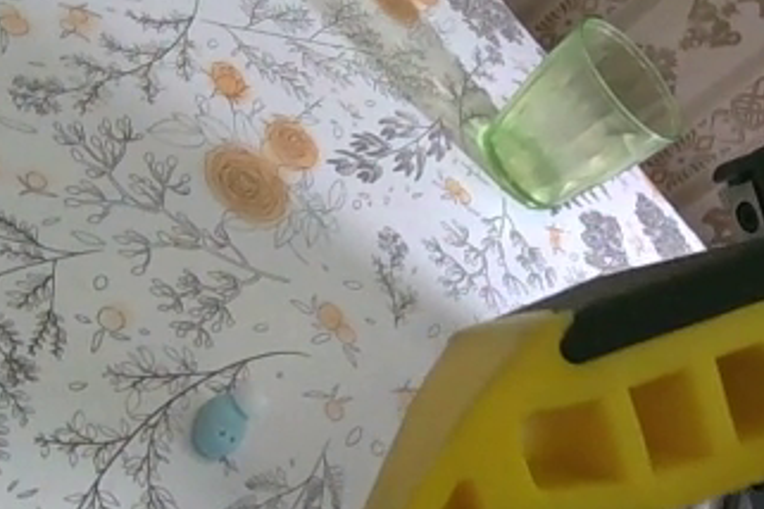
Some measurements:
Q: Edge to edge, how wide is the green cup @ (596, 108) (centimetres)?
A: 7.1
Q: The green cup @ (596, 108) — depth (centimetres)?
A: 48.1
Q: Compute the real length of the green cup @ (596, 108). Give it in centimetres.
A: 11.1
